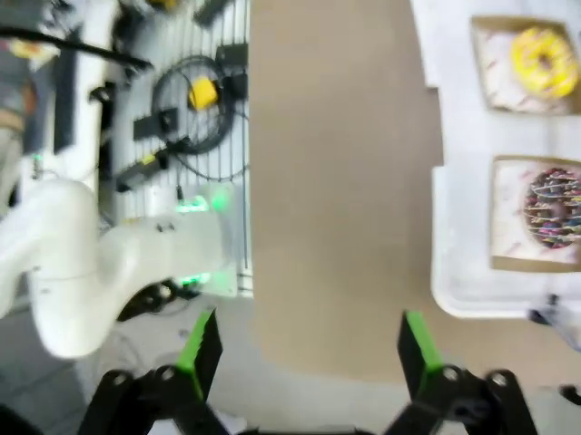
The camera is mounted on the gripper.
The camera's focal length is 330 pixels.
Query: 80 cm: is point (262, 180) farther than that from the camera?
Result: No.
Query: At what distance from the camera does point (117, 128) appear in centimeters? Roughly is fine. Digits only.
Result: 78
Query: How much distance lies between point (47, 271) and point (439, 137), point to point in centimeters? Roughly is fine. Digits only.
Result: 52
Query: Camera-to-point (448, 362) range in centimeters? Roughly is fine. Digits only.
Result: 39
